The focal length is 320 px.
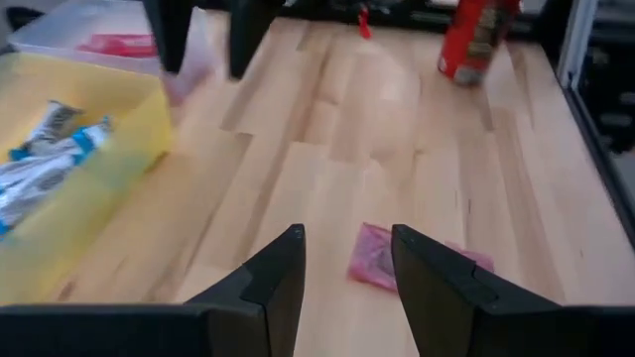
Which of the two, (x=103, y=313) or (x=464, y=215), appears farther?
(x=464, y=215)

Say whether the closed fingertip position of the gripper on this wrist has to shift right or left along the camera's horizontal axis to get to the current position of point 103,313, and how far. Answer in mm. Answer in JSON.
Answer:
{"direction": "left", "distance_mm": 34}

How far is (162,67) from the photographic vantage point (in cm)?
18.9

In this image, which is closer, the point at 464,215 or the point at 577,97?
the point at 464,215

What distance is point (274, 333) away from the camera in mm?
65

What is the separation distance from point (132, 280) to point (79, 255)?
0.05 meters

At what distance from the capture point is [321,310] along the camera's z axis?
0.782 feet

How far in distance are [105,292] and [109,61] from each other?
0.23 m

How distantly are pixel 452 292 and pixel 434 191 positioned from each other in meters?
0.26

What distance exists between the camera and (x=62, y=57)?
0.34m

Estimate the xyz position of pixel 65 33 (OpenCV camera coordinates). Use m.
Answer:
(-0.324, -0.189, 0.405)

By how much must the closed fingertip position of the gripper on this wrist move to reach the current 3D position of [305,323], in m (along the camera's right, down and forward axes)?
(-0.021, 0.084, 0.123)

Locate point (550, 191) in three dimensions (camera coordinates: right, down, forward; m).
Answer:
(0.224, 0.010, 0.311)

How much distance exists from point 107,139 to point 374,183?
9.25 inches

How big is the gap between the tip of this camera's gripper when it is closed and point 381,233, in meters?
0.18

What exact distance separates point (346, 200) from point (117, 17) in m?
0.41

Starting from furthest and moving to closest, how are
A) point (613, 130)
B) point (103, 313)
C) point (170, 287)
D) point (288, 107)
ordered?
point (613, 130) → point (288, 107) → point (170, 287) → point (103, 313)

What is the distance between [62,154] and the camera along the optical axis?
305 mm

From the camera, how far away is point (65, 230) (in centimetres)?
24.3

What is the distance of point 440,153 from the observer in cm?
34.1

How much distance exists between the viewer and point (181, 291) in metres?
0.25

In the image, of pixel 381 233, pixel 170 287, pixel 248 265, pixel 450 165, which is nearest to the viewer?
pixel 248 265

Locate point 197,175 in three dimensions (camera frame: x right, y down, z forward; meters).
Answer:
(-0.121, -0.007, 0.319)

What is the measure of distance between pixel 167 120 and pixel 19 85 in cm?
17.8

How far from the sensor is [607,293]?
249mm

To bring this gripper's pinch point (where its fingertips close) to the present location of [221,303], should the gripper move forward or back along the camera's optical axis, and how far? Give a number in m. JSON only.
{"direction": "back", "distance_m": 0.052}
